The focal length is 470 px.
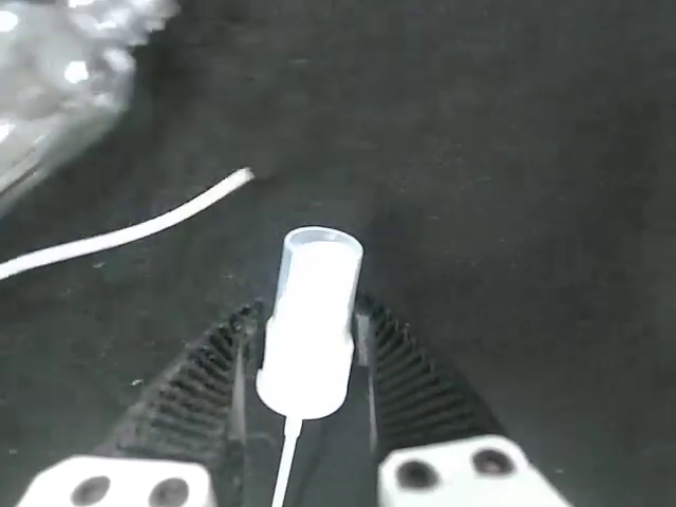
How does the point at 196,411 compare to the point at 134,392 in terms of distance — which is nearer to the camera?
the point at 196,411

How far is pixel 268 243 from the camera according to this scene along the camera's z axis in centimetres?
15.7

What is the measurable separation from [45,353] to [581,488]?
20.1 centimetres

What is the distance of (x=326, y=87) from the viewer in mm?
146

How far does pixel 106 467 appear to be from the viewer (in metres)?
0.077

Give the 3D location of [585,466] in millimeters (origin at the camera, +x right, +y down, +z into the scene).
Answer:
(91, 81, 182)

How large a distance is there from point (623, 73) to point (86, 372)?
0.664ft

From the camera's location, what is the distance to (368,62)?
0.478 feet

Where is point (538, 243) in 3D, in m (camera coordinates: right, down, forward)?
(0.065, -0.003, 0.161)

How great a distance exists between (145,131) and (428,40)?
0.091 metres

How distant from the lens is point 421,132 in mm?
151

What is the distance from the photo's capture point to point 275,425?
0.181m

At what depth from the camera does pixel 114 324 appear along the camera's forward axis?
15.9 centimetres

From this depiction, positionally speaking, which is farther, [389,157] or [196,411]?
[389,157]

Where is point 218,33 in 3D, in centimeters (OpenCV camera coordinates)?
(-3.8, -6.6, 14.3)

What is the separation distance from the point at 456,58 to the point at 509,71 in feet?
0.057

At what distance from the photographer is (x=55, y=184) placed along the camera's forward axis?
0.147 m

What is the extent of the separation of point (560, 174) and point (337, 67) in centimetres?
8.0

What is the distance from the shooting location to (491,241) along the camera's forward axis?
16.0 centimetres

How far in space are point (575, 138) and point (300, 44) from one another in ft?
0.304

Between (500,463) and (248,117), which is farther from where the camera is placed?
(248,117)
